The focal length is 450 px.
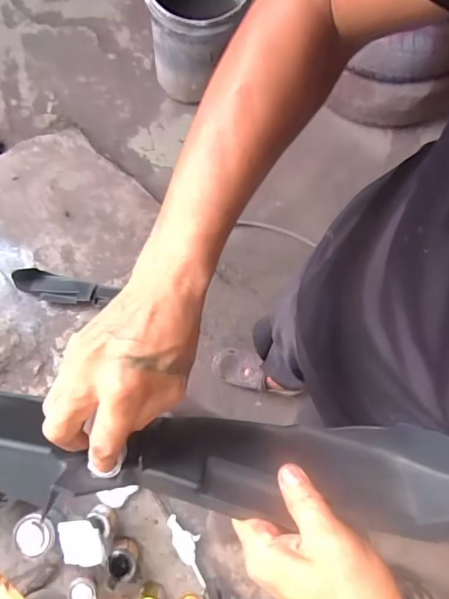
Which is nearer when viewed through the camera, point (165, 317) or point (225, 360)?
point (165, 317)

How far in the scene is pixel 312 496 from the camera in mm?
314

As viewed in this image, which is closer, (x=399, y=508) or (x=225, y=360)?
(x=399, y=508)

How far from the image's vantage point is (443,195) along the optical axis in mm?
258

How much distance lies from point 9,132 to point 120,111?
1.307 feet

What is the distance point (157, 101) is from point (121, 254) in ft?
1.958

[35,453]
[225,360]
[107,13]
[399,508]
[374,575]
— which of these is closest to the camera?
[374,575]

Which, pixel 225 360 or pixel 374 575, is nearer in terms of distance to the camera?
pixel 374 575

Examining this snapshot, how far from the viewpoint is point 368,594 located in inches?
10.54

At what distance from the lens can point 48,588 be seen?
1.091 metres

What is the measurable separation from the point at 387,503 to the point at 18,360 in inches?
45.17

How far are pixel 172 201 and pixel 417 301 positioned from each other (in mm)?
182

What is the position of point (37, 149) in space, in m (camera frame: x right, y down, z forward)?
(-0.628, -0.499, 1.446)

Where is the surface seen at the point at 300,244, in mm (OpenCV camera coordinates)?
(240, -183, 1573)

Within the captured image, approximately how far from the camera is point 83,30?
1615 millimetres

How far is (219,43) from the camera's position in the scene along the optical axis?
4.194 feet

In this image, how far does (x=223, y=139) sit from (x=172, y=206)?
58mm

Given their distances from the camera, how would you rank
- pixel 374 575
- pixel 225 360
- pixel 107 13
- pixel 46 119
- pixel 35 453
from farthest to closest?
pixel 107 13
pixel 46 119
pixel 225 360
pixel 35 453
pixel 374 575

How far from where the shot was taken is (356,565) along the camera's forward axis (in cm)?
27.6

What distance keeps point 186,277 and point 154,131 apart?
1.369 meters

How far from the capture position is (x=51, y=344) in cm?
127.1

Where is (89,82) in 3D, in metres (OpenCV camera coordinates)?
(-0.497, -0.784, 1.605)

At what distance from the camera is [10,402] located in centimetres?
36.9
